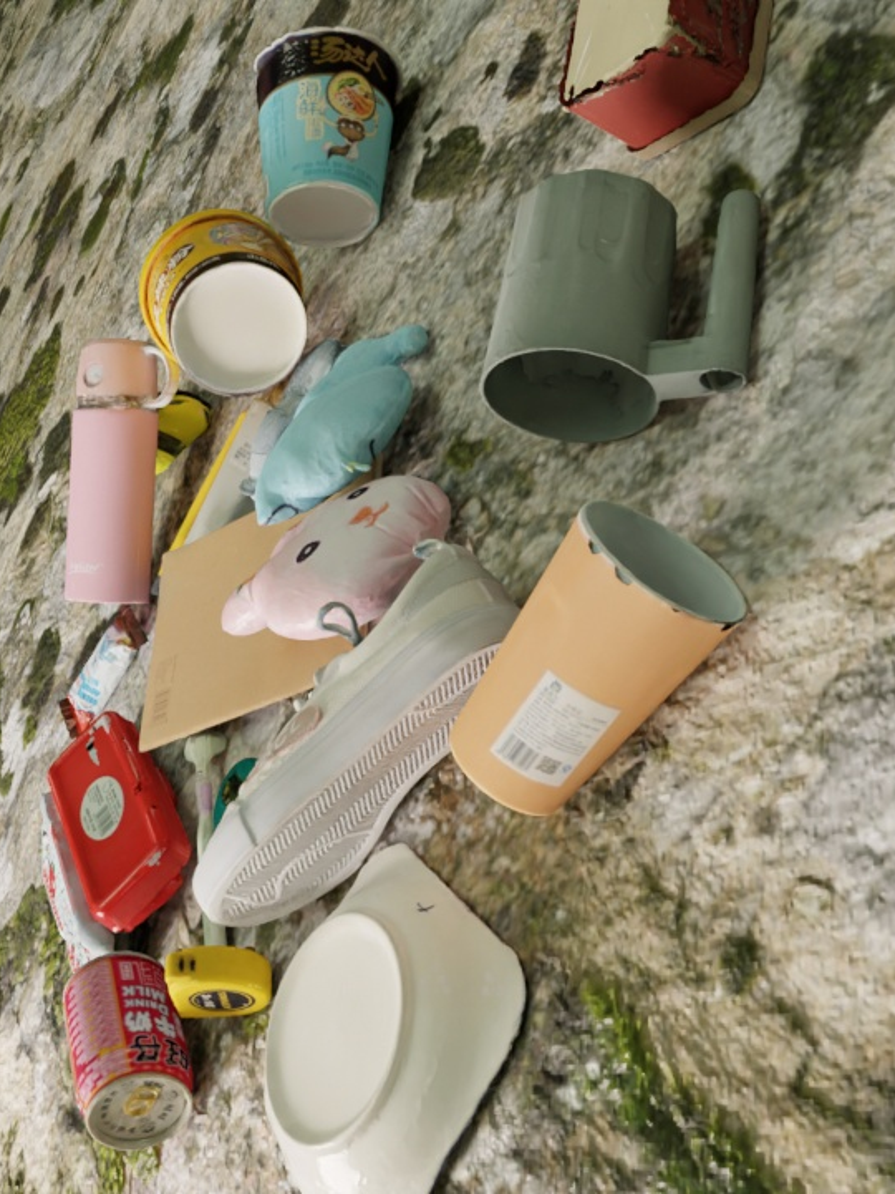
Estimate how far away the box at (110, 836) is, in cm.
101.7
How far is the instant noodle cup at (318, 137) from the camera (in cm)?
106.3
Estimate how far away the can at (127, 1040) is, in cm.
86.8
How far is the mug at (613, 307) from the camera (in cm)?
71.4
